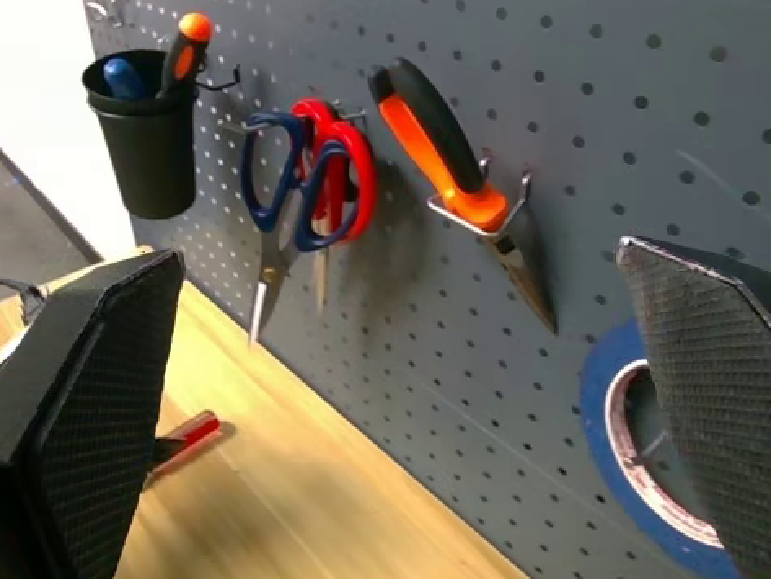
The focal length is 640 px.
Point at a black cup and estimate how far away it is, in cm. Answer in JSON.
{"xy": [149, 132], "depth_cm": 43.9}
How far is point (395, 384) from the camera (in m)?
0.488
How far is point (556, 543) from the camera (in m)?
0.402
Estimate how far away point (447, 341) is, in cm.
41.2
